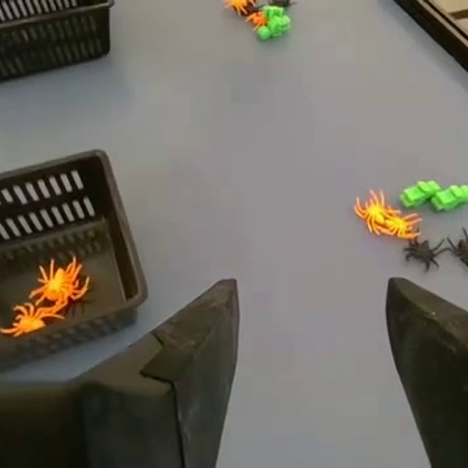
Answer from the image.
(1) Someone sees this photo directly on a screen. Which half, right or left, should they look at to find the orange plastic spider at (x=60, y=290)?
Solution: left
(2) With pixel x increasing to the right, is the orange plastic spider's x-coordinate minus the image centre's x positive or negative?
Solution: negative
